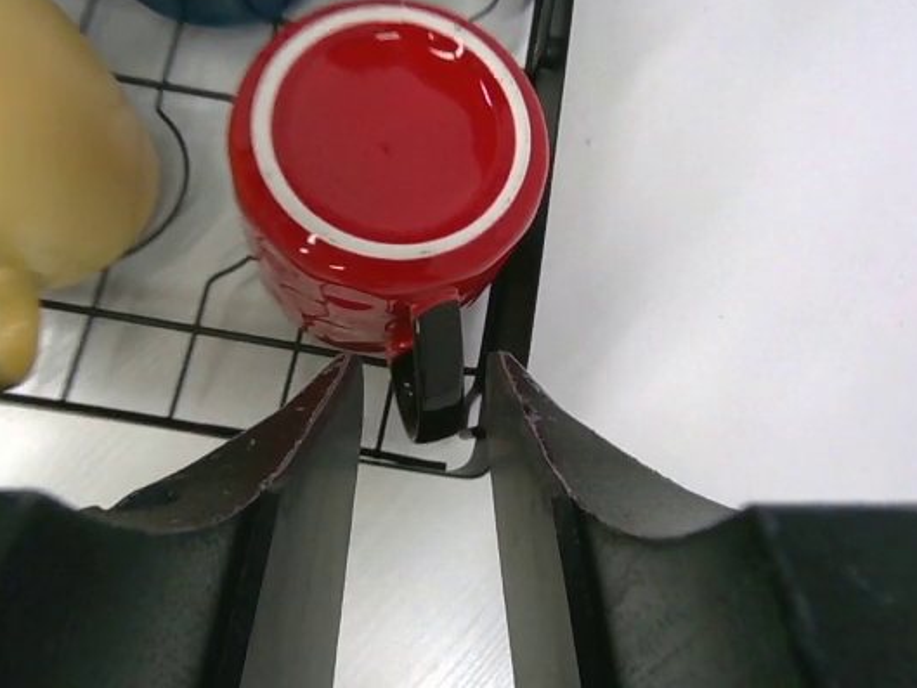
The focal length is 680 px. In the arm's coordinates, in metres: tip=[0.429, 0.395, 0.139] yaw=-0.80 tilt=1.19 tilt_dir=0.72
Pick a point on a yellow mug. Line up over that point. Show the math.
Yellow mug: at (21, 168)
Going straight down, the gripper lands at: (405, 396)
Gap right in the image: about -0.100 m
Gap up in the image: about 0.052 m
Image right, in the arm's axes = (cos(yaw), sin(yaw)) = (cos(-0.80), sin(-0.80)) = (0.697, -0.717)
Image up, in the arm's axes = (-sin(yaw), cos(yaw)) = (0.717, 0.697)
Move = gap right * image right + gap up * image up = -0.100 * (0.697, -0.717) + 0.052 * (0.717, 0.697) = (-0.032, 0.108) m
Goal = tip + move = (0.429, 0.395) + (-0.032, 0.108) = (0.397, 0.503) m
Length of the move = sqrt((-0.032)^2 + 0.108^2) = 0.113 m
Already lined up (within 0.02 m)? 0.113 >= 0.02, so no
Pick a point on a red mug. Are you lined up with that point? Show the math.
Red mug: at (389, 134)
Going straight down, the gripper lands at: (405, 396)
Gap right in the image: about -0.008 m
Gap up in the image: about 0.059 m
Image right, in the arm's axes = (cos(yaw), sin(yaw)) = (cos(-0.80), sin(-0.80)) = (0.697, -0.717)
Image up, in the arm's axes = (-sin(yaw), cos(yaw)) = (0.717, 0.697)
Move = gap right * image right + gap up * image up = -0.008 * (0.697, -0.717) + 0.059 * (0.717, 0.697) = (0.037, 0.047) m
Goal = tip + move = (0.429, 0.395) + (0.037, 0.047) = (0.466, 0.442) m
Length of the move = sqrt(0.037^2 + 0.047^2) = 0.060 m
Lined up (within 0.02 m)? 0.060 >= 0.02, so no
